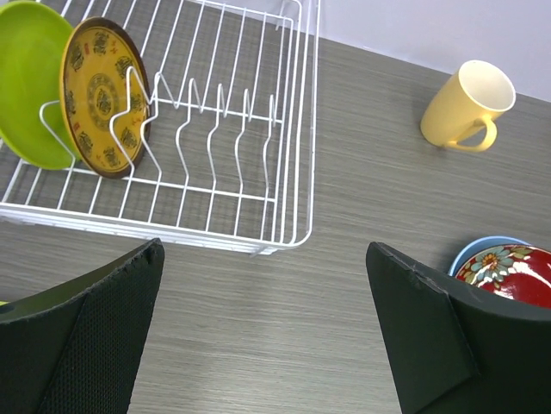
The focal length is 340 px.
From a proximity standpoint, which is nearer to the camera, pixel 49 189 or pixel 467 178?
pixel 49 189

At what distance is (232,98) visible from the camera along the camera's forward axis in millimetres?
452

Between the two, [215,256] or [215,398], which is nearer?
[215,398]

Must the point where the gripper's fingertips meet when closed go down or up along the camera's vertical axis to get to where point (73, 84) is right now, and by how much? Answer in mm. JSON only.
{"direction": "up", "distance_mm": 126}

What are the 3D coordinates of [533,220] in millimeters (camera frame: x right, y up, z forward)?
(371, -17, 482)

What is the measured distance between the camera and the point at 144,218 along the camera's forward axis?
1.214ft

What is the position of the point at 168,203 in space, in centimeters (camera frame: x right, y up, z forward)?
(-12.2, 0.7, 38.2)

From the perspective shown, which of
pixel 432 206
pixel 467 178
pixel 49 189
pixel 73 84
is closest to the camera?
pixel 73 84

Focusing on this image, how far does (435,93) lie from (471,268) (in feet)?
0.95

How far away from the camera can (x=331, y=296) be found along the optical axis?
381 mm

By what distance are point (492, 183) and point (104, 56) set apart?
52.5cm

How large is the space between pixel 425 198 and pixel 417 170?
0.141ft

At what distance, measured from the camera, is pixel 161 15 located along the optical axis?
18.79 inches

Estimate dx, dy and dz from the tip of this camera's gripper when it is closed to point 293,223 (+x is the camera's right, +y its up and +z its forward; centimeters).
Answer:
(2.3, 0.0, 25.5)

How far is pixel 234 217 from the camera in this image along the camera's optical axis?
0.39 metres

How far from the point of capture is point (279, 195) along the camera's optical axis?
1.363 feet

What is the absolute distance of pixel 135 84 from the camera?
0.38m

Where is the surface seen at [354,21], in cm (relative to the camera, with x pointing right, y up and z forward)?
(11.7, 28.0, 50.3)

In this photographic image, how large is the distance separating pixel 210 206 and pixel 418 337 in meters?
0.31

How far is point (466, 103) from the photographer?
41.0 cm

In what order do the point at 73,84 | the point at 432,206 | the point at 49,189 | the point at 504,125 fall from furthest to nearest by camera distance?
1. the point at 504,125
2. the point at 432,206
3. the point at 49,189
4. the point at 73,84

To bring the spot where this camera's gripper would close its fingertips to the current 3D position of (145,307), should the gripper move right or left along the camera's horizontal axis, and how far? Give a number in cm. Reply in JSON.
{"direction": "left", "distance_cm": 4.6}

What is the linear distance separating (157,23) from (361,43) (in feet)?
1.01

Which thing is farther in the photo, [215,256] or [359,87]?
[359,87]

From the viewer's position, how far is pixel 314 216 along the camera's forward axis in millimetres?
413

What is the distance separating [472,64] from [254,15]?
31.3cm

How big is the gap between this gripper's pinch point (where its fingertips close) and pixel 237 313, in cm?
22.7
